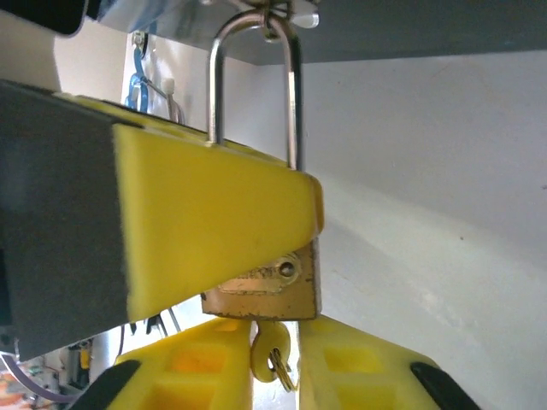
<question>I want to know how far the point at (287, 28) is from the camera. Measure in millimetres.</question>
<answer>75 millimetres</answer>
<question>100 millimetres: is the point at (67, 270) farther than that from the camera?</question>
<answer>no</answer>
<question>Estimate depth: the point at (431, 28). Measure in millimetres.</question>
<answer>95 millimetres</answer>
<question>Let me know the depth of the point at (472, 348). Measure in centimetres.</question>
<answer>9.3 centimetres</answer>
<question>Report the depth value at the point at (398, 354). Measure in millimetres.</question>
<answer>67 millimetres</answer>
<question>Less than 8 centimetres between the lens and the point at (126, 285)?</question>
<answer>yes</answer>
